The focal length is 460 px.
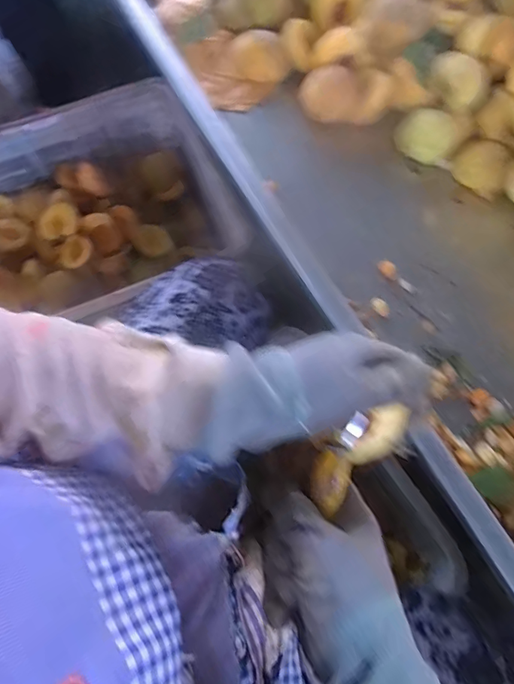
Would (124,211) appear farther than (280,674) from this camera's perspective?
Yes

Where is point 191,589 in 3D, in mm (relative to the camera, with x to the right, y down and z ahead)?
(-48, 180, 349)

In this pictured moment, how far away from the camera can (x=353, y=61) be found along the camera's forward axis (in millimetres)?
539

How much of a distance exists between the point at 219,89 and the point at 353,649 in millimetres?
575

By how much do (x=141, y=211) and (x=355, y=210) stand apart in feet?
1.580

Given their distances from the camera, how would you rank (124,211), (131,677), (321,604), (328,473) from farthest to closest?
1. (124,211)
2. (328,473)
3. (321,604)
4. (131,677)

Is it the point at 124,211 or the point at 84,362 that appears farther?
the point at 124,211

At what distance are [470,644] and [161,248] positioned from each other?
2.124ft

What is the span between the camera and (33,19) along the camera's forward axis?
36.87 inches

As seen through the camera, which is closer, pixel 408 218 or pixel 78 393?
pixel 78 393

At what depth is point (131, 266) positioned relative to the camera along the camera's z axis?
76.8 centimetres

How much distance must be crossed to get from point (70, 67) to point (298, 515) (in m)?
1.226

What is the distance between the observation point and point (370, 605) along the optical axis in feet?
0.829

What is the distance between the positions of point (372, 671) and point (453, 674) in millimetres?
222

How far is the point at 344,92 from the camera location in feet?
1.729

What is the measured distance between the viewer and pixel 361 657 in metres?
0.242

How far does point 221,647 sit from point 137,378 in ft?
0.748

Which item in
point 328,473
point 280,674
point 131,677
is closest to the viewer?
point 131,677

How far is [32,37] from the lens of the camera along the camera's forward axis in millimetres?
973

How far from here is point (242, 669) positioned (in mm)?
369

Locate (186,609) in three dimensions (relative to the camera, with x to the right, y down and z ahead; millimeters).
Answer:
(-50, 187, 337)

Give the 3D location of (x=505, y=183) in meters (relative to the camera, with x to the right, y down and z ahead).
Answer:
(0.284, -0.182, 0.517)

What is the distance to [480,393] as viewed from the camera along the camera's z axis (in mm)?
447
